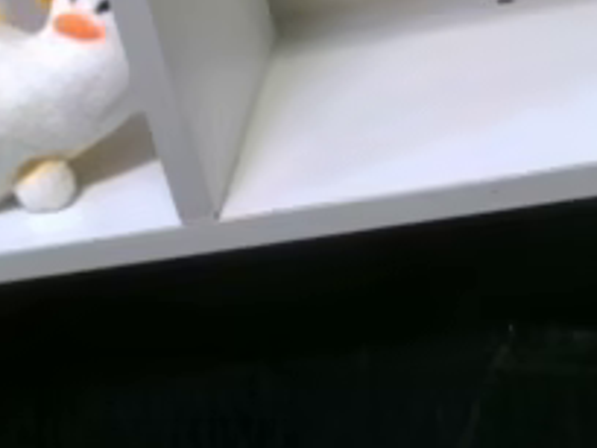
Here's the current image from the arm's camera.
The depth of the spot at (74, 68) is 34 centimetres.
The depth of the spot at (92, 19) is 34 centimetres.
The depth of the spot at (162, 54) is 30 centimetres.
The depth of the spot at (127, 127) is 40 centimetres.
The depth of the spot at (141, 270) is 47 centimetres.
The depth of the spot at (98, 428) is 38 centimetres.
